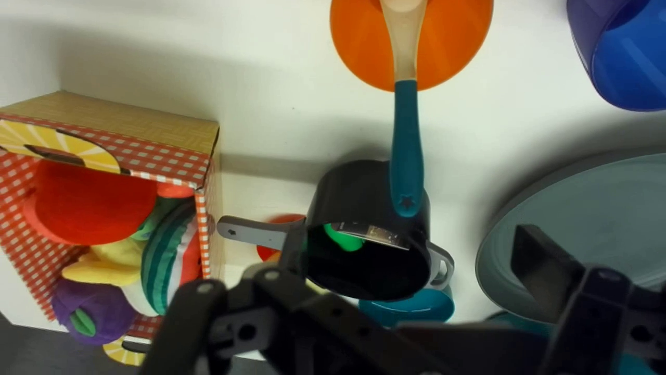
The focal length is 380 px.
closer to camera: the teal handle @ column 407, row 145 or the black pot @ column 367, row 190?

The teal handle sits closer.

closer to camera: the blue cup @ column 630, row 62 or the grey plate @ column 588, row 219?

The blue cup sits closer.

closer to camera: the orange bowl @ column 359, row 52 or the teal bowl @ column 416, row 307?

The orange bowl sits closer.

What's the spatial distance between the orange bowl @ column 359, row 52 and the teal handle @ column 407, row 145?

Roughly 6.4 cm.

